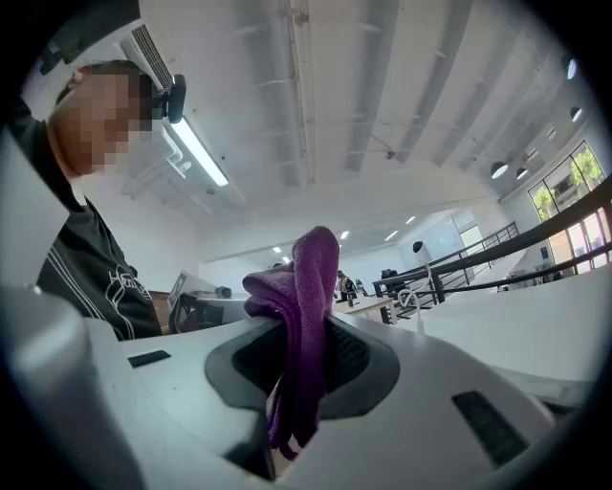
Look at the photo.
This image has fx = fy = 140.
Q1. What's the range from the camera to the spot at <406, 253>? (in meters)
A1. 6.24 m

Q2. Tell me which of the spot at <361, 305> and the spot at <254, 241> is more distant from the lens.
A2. the spot at <254, 241>

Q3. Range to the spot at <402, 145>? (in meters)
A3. 2.87 m

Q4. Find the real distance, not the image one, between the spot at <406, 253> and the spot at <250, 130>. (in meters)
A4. 7.66 m

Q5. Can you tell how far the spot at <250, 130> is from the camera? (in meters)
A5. 1.92 m

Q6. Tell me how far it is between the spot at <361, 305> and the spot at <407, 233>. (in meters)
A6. 5.96 m

